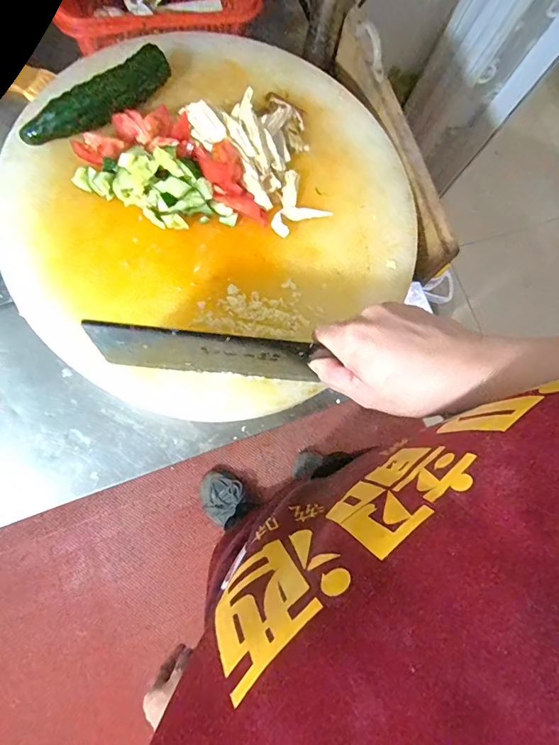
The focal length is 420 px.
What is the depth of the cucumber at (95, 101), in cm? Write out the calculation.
Edges: (25, 143), (167, 60)
Real size ≈ 15.6 cm
Apparent size = √((167 - 25)² + (143 - 60)²) = 164 px
Depth = focal length × real size / apparent size = 420 × 15.6 / 164 = 40.0 cm
